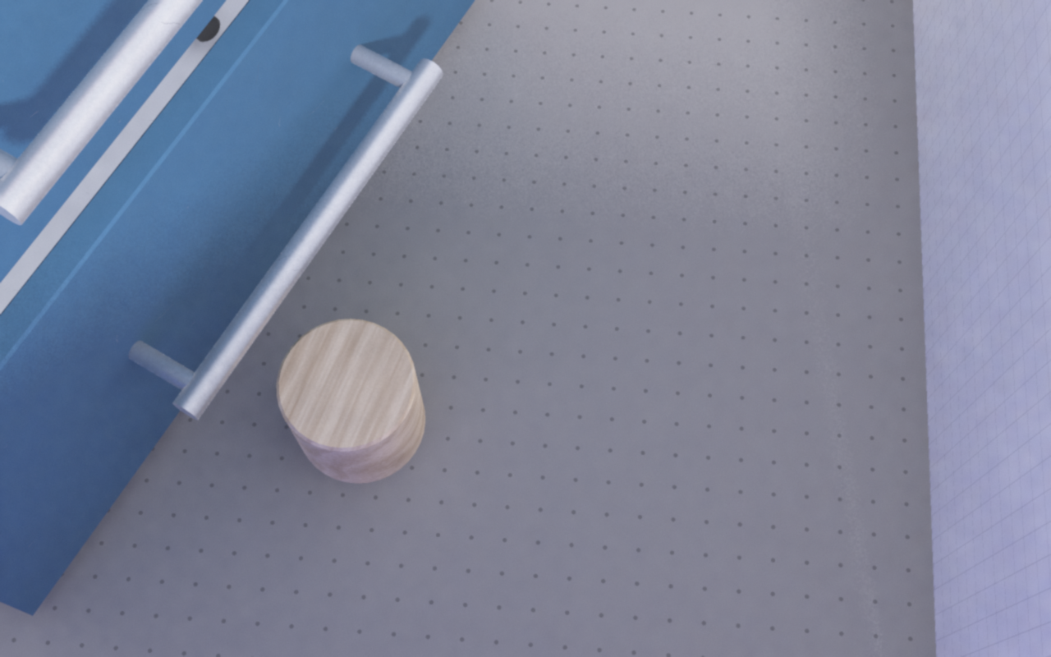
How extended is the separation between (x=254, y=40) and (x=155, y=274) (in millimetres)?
91

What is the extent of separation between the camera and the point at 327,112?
0.534 metres

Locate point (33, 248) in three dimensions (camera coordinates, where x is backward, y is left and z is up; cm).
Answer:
(-57.6, 21.7, 3.5)

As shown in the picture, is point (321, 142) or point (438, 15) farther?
point (438, 15)

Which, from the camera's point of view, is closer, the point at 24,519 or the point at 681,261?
the point at 24,519

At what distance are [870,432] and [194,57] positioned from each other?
35.1cm

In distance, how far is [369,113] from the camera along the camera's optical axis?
1.889 feet

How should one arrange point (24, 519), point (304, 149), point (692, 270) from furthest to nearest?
1. point (692, 270)
2. point (304, 149)
3. point (24, 519)

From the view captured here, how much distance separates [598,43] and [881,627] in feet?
0.972

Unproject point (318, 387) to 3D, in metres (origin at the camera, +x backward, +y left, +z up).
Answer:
(-0.511, 0.081, -0.023)

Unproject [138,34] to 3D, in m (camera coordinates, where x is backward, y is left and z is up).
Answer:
(-0.349, 0.103, 0.078)

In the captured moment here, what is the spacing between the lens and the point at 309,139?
531 mm

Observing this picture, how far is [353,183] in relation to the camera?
50.5cm

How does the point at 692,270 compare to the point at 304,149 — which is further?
the point at 692,270

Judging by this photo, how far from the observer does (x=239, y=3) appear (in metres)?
0.622

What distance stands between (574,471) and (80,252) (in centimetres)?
22.6

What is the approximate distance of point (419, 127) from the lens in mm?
611

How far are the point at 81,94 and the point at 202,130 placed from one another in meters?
0.106

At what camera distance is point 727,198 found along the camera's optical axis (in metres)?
0.598

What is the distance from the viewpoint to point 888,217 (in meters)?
0.595

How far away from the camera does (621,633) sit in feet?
1.733

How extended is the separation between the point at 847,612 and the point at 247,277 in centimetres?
28.2

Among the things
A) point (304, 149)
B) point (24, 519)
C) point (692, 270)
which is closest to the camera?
point (24, 519)
